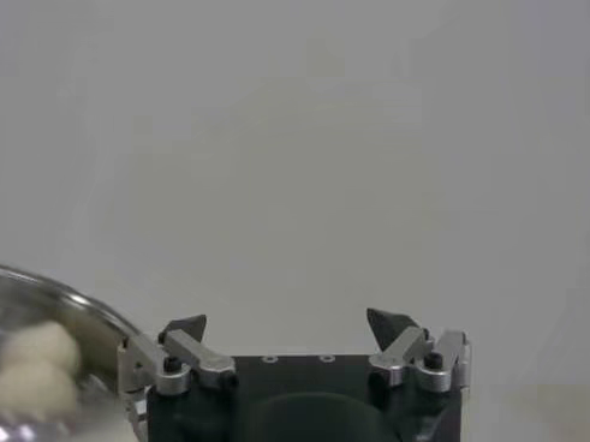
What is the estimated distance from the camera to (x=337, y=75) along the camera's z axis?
0.65 meters

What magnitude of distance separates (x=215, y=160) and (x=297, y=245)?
21.2 centimetres

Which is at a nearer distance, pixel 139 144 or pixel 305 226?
pixel 305 226

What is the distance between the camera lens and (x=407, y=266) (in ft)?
1.77

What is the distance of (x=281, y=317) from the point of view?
1.890 feet

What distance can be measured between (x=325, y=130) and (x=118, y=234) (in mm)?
403

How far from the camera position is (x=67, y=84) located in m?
0.79

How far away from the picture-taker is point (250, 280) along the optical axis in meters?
0.61

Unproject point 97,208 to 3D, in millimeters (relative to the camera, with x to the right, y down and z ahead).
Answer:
(-364, -23, 708)

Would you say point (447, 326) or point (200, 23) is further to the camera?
point (200, 23)

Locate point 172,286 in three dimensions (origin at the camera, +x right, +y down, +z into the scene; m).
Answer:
(-0.203, 0.108, 0.642)

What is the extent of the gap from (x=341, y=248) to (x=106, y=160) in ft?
1.56

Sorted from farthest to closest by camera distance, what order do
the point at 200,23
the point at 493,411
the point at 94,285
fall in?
the point at 200,23, the point at 94,285, the point at 493,411

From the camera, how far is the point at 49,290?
0.45 metres

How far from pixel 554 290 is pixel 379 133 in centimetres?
30.6

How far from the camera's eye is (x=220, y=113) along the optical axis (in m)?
0.70

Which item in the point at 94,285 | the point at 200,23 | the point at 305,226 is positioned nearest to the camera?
the point at 305,226

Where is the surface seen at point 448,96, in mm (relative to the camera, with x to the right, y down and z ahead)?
(221, -179, 585)

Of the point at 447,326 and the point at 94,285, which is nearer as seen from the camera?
the point at 447,326

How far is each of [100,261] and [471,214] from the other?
60.4 centimetres

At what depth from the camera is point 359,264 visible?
1.830 ft

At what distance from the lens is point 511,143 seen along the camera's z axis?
542 millimetres

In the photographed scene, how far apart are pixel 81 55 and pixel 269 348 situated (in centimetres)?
70.3
